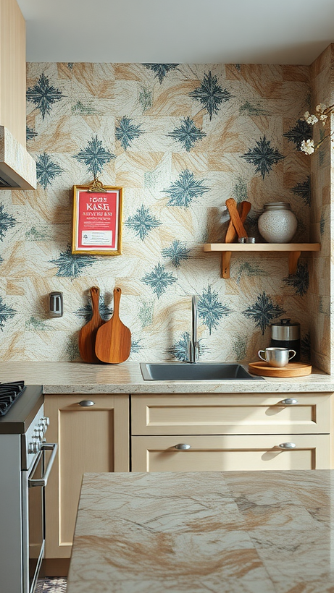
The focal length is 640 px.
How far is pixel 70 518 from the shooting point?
9.35 feet

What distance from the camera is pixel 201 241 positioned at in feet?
11.6

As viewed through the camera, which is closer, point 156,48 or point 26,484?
point 26,484

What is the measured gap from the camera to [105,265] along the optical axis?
3485mm

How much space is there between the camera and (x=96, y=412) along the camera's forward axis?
9.33ft

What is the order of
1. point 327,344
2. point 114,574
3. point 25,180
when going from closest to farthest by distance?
1. point 114,574
2. point 25,180
3. point 327,344

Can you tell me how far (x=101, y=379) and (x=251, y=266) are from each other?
113 cm

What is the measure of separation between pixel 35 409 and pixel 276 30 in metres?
2.05

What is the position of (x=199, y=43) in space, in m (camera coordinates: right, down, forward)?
(0.16, -1.25, 3.19)

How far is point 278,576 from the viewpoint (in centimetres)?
102

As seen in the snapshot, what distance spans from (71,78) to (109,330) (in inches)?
54.0

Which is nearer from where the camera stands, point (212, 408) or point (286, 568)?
point (286, 568)

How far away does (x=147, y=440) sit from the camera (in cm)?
284

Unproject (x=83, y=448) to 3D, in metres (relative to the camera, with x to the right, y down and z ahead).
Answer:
(-0.38, 0.69, 2.85)

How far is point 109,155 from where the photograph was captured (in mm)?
3487

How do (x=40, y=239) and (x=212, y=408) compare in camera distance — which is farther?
(x=40, y=239)

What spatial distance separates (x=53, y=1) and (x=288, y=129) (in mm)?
1451

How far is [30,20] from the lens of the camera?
2894 millimetres

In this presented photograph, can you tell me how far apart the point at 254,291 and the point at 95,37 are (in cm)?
154

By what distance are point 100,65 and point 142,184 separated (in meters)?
0.67

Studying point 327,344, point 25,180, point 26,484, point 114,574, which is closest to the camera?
point 114,574

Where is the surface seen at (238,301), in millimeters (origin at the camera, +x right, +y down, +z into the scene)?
(398, 27, 3544)

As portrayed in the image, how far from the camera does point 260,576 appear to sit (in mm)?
1024
